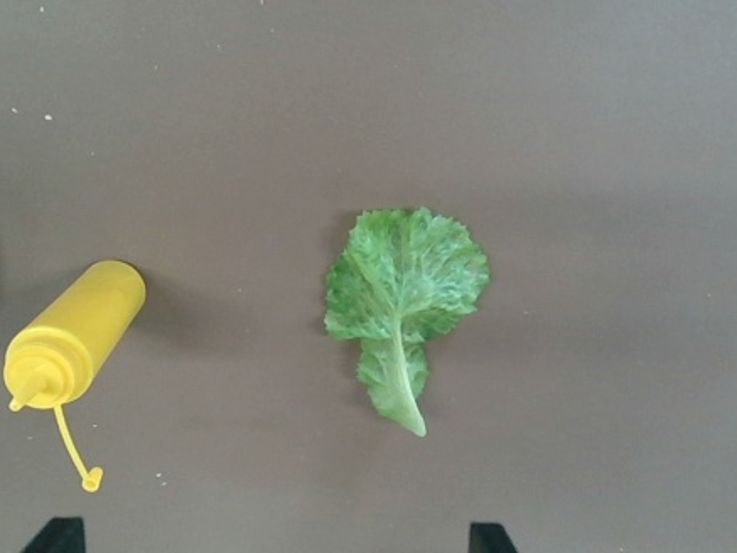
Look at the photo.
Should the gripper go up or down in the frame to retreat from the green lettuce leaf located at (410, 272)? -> down
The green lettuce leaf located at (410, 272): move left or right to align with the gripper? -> left
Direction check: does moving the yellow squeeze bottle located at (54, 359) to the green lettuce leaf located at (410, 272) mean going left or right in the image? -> right
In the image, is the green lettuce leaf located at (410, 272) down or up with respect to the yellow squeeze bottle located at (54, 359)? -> up
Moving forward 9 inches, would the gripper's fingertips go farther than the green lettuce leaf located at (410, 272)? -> no
